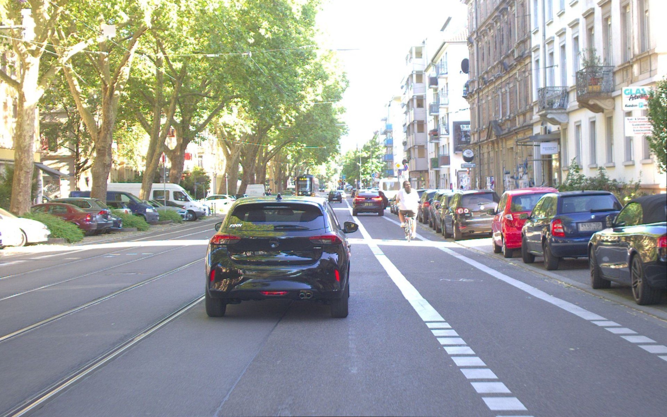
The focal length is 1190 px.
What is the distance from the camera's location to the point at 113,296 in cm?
1796

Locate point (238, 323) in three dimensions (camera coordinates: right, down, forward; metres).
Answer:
(-1.08, 1.38, 13.83)

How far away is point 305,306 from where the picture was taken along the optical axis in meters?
14.0

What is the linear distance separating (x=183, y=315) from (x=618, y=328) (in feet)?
17.3

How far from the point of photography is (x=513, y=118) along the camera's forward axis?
71935 millimetres

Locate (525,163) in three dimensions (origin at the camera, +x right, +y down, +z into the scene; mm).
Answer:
(10997, -2283, 67309)

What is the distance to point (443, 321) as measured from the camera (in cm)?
1384

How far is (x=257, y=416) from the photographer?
8155 mm

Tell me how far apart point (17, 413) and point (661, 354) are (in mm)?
5957

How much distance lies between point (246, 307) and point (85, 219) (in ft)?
119

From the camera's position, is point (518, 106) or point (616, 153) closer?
point (616, 153)

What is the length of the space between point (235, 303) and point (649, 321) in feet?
15.8

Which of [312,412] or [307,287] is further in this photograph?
[307,287]

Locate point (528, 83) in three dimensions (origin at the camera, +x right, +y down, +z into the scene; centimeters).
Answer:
(1069, -653, 6458)

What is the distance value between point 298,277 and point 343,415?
5.12 metres

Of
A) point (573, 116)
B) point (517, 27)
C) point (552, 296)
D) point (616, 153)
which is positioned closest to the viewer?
point (552, 296)

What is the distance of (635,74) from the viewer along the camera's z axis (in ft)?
136

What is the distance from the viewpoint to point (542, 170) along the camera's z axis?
60.6 meters

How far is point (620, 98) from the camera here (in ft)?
141

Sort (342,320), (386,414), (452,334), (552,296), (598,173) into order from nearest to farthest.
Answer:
(386,414)
(452,334)
(342,320)
(552,296)
(598,173)

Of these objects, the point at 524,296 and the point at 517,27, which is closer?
the point at 524,296

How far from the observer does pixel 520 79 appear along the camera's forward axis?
68755 mm

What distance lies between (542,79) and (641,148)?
1914 centimetres
